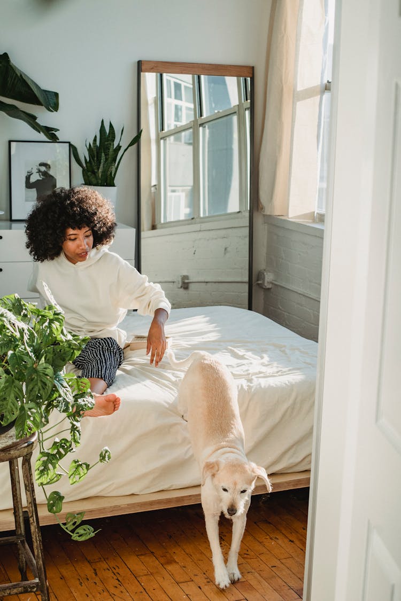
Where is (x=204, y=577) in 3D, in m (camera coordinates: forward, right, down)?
(2.23, 0.01, 0.93)

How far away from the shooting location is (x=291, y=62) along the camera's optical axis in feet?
13.8

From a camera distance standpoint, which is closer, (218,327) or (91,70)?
(218,327)

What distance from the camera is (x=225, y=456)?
205 cm

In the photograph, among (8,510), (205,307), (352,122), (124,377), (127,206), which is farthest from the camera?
(127,206)

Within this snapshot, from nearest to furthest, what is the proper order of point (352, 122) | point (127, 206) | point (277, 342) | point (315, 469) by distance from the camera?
point (352, 122) < point (315, 469) < point (277, 342) < point (127, 206)

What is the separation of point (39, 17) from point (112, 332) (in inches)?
91.1

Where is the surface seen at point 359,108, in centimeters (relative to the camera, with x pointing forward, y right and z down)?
(121, 29, -35)

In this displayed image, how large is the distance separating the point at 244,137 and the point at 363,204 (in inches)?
134

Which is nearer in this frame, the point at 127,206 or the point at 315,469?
the point at 315,469

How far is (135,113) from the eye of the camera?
170 inches

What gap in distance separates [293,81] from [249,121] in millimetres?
449

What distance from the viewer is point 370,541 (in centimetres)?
115

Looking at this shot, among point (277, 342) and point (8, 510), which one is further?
point (277, 342)

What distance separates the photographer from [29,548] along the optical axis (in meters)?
2.25

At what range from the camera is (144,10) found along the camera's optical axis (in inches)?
166

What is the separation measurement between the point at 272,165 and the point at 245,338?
5.42 ft

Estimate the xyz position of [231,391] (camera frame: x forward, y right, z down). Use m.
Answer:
(2.37, 0.11, 0.33)

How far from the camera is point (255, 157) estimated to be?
15.1 ft

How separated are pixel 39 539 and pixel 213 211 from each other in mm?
2949

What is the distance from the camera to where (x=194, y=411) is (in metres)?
2.28

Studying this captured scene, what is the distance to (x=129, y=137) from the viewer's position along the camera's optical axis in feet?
14.2

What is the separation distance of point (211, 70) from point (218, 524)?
2.99m
